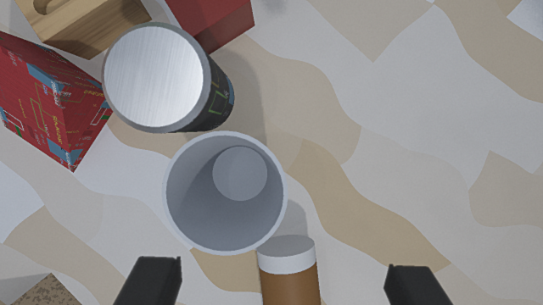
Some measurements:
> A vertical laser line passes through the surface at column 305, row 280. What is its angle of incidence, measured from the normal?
approximately 32 deg
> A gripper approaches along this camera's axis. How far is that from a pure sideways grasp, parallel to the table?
approximately 86 deg
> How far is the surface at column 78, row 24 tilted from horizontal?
approximately 89 deg
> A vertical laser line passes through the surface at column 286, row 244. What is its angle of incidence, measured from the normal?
approximately 90 deg
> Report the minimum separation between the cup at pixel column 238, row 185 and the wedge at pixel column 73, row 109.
approximately 9.4 centimeters
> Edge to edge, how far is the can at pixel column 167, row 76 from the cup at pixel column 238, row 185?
approximately 0.7 centimeters
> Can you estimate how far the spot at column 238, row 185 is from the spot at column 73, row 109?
approximately 15.3 centimeters
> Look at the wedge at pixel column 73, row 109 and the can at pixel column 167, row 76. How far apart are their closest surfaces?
approximately 4.4 centimeters
